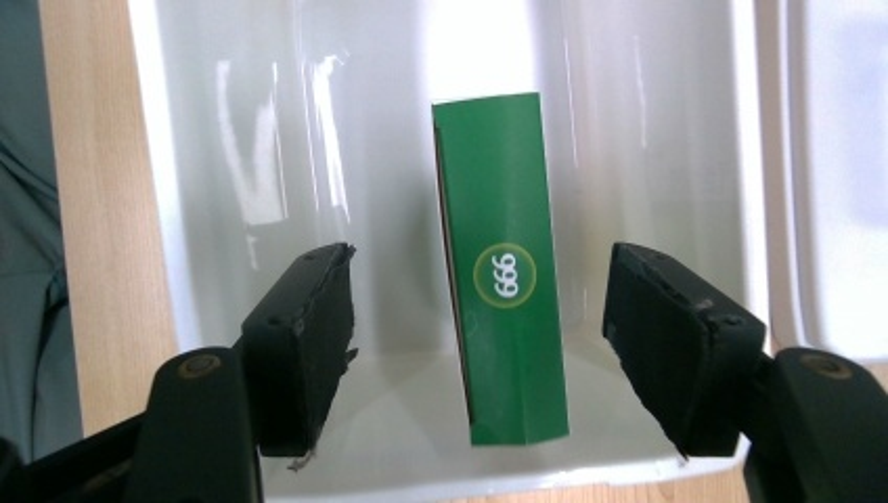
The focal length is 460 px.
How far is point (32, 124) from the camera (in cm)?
33.5
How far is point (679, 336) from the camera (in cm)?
7.6
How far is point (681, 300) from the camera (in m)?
0.078
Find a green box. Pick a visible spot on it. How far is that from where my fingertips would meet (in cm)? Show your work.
Where the fingertips would meet: at (479, 277), depth: about 11.2 cm
Green box: at (489, 128), depth: about 11.5 cm
Ahead = object depth - fingertip depth = 11.5 - 11.2 = 0.3 cm
Right of the fingertips: about 0.3 cm
Down from the fingertips: about -3.7 cm
Distance = sqrt(ahead^2 + right^2 + down^2) = sqrt(0.3^2 + 0.3^2 + (-3.7)^2) = 3.7 cm
